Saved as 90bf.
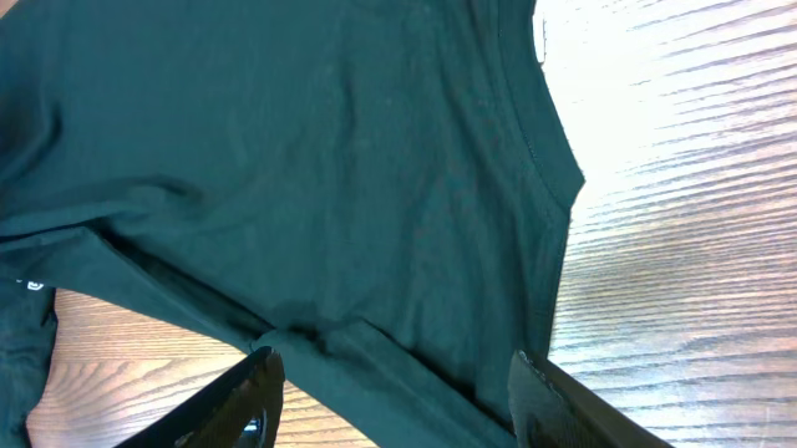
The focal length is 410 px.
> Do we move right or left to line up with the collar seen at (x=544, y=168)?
right
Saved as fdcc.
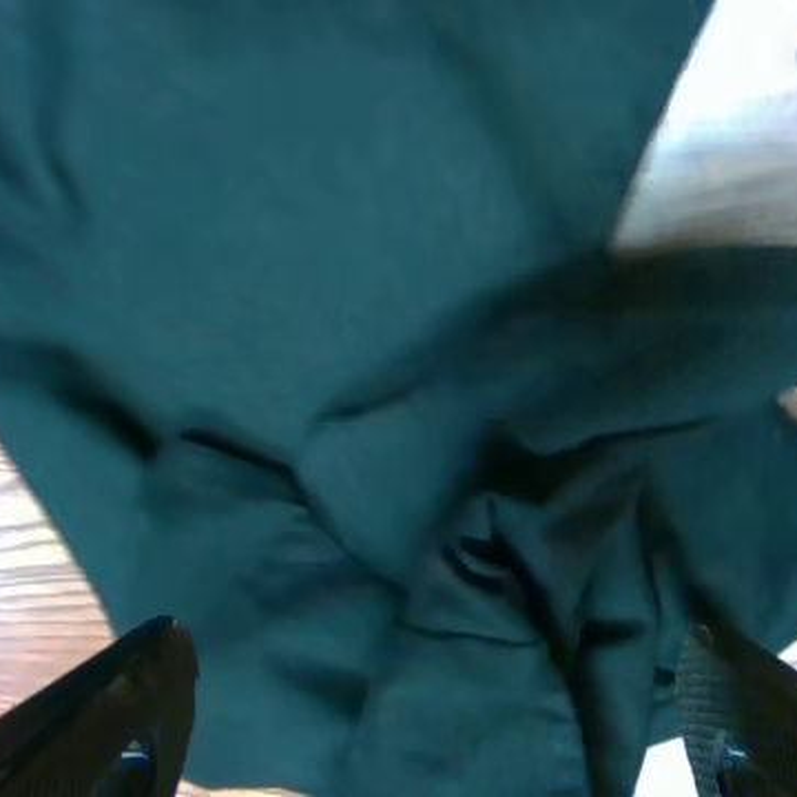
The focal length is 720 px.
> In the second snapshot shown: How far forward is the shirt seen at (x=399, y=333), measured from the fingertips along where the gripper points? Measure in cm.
13.5 cm
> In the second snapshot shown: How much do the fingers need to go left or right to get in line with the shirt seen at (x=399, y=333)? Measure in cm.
1.1 cm left
